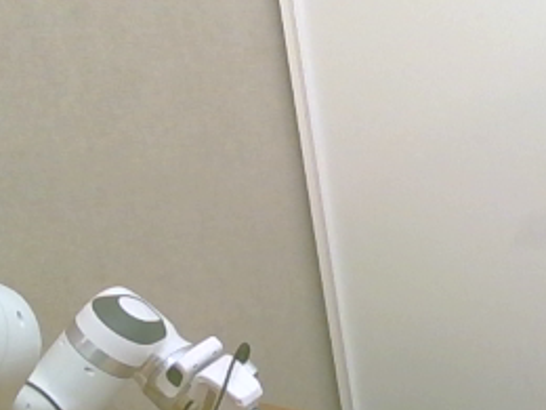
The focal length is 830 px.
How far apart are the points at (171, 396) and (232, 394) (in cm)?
9.8
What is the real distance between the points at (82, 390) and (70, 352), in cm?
4.6
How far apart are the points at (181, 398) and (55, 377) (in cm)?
14.9
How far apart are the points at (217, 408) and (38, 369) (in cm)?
21.0
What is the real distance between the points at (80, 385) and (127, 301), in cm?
11.1
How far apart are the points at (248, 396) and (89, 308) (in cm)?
20.9
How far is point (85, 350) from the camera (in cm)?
94.3
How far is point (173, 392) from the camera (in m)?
1.009
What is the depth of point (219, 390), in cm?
97.8
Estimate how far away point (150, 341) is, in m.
0.976
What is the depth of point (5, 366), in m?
0.761
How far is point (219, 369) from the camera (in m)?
0.974
